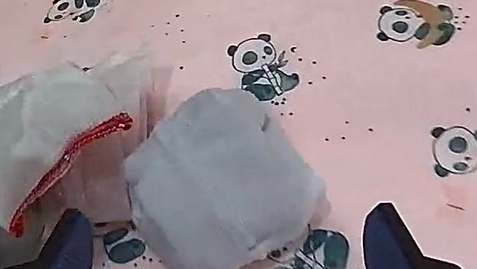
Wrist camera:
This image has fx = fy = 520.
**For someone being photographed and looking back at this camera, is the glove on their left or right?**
Right.

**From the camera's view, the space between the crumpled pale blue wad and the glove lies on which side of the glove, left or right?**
Right.

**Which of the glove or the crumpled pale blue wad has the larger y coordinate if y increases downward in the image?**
The crumpled pale blue wad.

